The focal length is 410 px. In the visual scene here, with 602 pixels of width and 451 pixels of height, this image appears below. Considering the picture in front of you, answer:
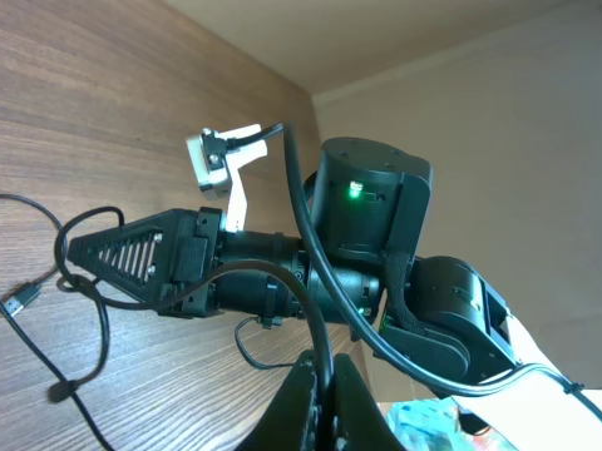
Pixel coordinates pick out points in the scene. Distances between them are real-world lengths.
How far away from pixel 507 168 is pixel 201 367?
2.311 feet

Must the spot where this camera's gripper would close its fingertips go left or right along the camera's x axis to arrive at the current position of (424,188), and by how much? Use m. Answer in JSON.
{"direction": "right", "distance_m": 0.063}

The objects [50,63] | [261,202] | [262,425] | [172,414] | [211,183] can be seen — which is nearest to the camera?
[262,425]

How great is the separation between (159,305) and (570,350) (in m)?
0.85

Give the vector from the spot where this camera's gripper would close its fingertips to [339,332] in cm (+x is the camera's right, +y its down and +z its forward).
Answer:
(8.0, 20.3, 80.1)

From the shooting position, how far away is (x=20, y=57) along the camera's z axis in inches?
15.85

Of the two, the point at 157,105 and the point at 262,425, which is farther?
the point at 157,105

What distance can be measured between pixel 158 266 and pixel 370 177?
0.14m

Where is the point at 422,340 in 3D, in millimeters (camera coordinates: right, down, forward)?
(71, 67, 234)

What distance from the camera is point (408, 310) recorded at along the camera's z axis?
24.4 cm

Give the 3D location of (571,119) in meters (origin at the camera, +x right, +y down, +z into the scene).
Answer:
(0.537, -0.211, 0.767)

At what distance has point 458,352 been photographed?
9.11 inches

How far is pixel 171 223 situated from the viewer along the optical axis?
0.26m

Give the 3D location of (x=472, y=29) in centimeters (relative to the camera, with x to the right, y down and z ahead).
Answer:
(35.7, -40.9, 82.0)

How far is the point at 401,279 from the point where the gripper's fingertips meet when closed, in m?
0.16

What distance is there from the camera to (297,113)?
937mm

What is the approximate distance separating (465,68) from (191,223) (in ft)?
2.68

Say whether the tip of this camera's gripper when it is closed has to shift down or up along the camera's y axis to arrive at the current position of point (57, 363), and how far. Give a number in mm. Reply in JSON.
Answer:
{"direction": "down", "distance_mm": 89}

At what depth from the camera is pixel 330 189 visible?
0.755 feet

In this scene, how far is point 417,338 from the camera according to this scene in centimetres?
23.4

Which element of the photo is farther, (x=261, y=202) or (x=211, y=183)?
(x=261, y=202)

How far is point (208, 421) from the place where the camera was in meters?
0.51

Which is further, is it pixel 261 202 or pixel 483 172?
pixel 483 172

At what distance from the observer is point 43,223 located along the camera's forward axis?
38.9 cm

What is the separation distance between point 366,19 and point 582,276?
649mm

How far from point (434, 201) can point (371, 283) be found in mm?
692

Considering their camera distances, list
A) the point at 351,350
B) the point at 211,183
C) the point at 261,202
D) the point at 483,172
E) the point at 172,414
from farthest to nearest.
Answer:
the point at 351,350, the point at 483,172, the point at 261,202, the point at 172,414, the point at 211,183
